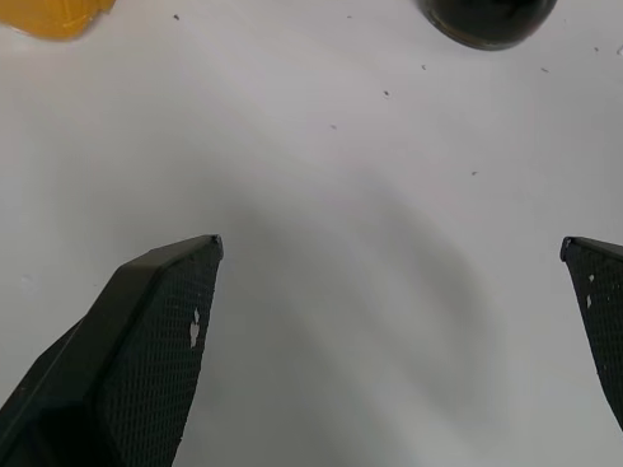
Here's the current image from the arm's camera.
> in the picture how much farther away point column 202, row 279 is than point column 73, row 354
2.9 centimetres, approximately.
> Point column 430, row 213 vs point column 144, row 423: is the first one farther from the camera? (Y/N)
Y
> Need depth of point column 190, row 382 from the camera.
Roughly 8.5 centimetres.
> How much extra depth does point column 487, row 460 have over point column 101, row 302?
It's 6.3 centimetres farther away.
